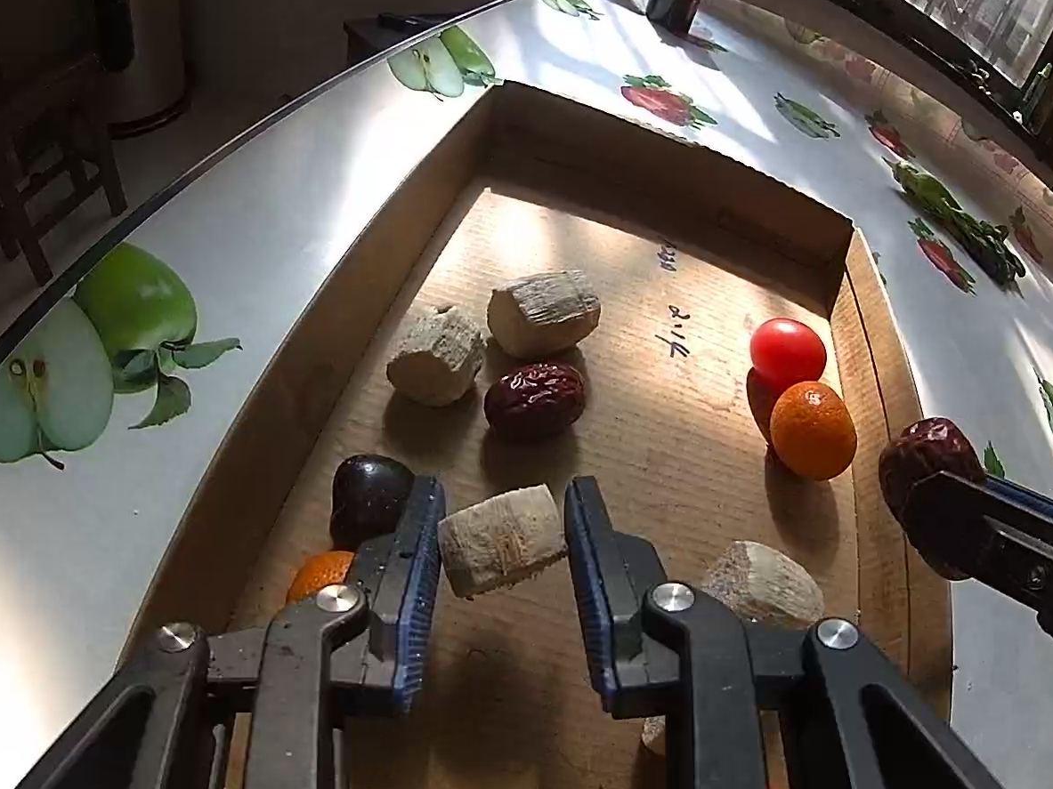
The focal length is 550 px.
**Question:** Dragging both straight at the camera, does the dark date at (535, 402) reach it after the pale beige chunk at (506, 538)?
**Answer:** yes

**Question:** Would sliding the red tomato at (787, 354) leftward in the image start closing the horizontal gap to the dark date?
**Answer:** yes

**Question:** If this photo were flipped upside down, would the pale beige chunk appear above the red tomato at (787, 354)?
**Answer:** yes

**Question:** If a point cloud filter discards everything beyond a cutoff distance, which of the pale beige chunk or the dark date could survive while the other is cut?
**Answer:** the pale beige chunk

**Question:** Which vertical line of a 3x3 composition grid lies farther from the red tomato at (787, 354): right or left?
**Answer:** left

**Question:** Suppose you tipped the photo onto its side so its top edge faced right. Which of the red tomato at (787, 354) or the pale beige chunk would sit nearer the left edge?
**Answer:** the pale beige chunk

